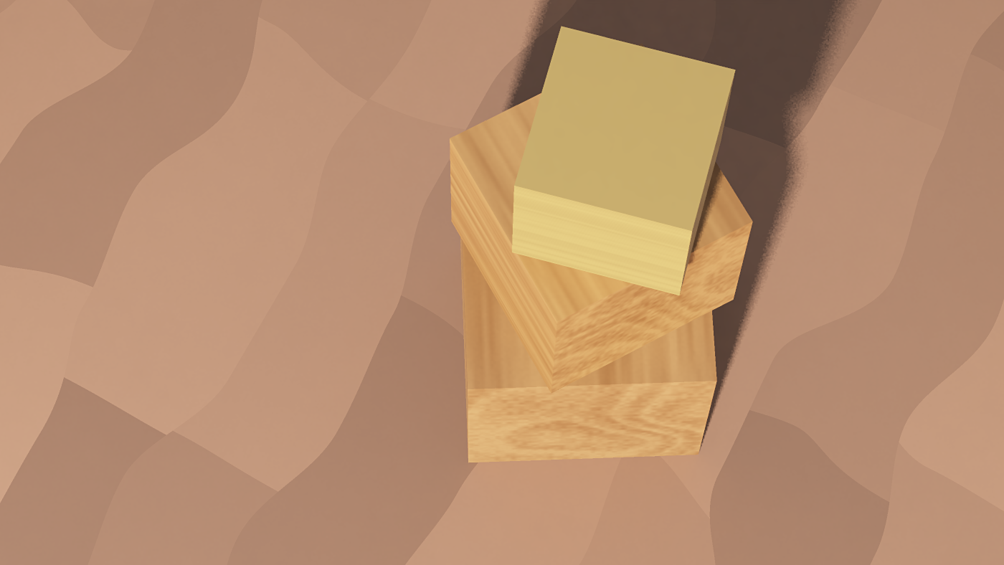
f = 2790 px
The spot at pixel 939,84 lies at roughly 56.7 centimeters from the camera.
The cube at 619,160 has a depth from the camera of 44.0 centimeters.
From the viewpoint of this photo, the spot at pixel 723,163 is 56.1 centimeters away.
Of the spot at pixel 541,146 and the spot at pixel 650,44, the one nearer the lens is the spot at pixel 541,146.
In the real scene, the cube at 619,160 and the spot at pixel 650,44 are separated by 13.4 centimeters, point to point.
Going straight from the spot at pixel 722,300 to the spot at pixel 541,146 covers 7.2 centimeters.
